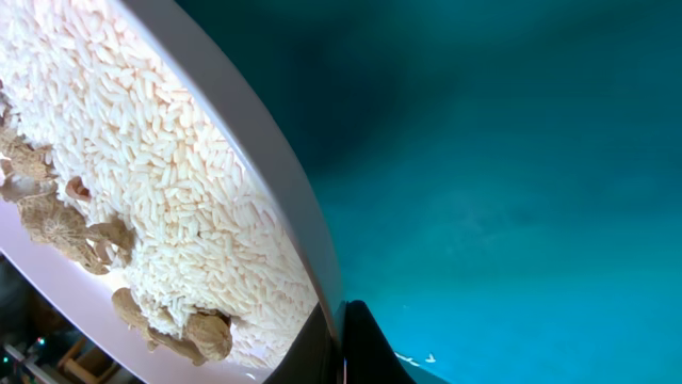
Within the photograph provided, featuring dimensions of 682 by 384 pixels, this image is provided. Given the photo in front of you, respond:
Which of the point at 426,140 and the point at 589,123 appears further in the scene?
the point at 426,140

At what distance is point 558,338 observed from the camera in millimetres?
166

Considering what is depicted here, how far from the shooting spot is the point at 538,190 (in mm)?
136

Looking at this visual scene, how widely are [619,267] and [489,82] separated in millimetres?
90

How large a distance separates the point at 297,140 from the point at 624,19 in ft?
0.441

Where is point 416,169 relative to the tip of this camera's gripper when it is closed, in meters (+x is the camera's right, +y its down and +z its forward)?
(0.034, -0.045, 0.061)

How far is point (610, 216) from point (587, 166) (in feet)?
0.072

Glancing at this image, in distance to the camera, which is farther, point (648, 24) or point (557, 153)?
point (557, 153)

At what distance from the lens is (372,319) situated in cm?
8.0

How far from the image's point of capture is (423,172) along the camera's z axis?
15.6 centimetres

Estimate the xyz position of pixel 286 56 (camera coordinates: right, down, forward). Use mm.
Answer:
(-26, -63, 159)

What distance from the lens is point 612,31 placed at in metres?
0.103

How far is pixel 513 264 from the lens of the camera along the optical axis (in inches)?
6.17

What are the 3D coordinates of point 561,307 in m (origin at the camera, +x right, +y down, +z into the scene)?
(0.100, 0.052, 0.157)

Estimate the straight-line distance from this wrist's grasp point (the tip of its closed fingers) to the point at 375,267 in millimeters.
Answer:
105

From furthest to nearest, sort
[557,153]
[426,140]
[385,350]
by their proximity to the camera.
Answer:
[426,140] → [557,153] → [385,350]

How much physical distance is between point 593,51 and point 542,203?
5.7 cm

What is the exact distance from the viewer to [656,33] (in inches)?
3.92

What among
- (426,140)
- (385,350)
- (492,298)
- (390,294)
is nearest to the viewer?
(385,350)

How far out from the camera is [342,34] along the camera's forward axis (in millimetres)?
142

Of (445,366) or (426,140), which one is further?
(445,366)

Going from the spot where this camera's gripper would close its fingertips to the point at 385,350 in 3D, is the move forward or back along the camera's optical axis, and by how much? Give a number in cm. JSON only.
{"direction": "back", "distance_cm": 3.0}

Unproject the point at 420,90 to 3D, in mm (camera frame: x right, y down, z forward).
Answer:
(31, -41, 138)

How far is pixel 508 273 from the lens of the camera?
0.160 m

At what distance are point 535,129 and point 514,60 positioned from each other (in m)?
0.026

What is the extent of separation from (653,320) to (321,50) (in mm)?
178

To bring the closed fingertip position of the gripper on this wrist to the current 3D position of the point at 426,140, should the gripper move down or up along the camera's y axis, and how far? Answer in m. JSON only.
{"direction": "up", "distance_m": 0.056}
